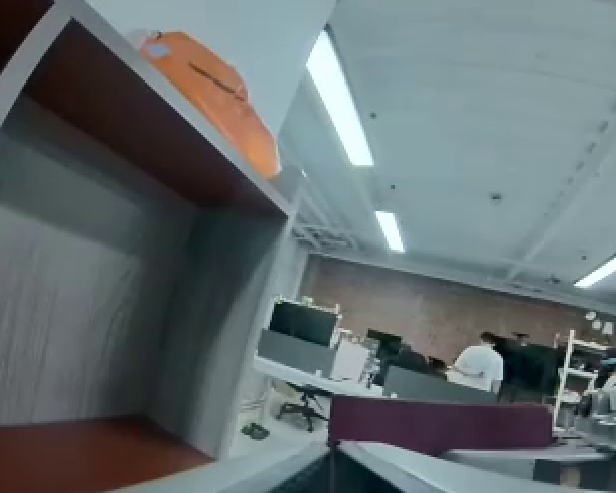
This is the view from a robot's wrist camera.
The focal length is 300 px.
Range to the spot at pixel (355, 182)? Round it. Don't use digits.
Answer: Three hundred forty-five centimetres
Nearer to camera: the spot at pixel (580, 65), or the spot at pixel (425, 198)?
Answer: The spot at pixel (580, 65)
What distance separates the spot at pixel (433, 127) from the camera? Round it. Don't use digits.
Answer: Two hundred thirty-eight centimetres
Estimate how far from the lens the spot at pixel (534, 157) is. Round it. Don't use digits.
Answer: Two hundred nineteen centimetres
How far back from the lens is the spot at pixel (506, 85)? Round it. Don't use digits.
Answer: One hundred seventy-one centimetres
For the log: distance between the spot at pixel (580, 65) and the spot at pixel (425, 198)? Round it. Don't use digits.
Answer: Two hundred twenty-seven centimetres
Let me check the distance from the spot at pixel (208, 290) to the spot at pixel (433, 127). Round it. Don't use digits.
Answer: Two hundred fifty-seven centimetres
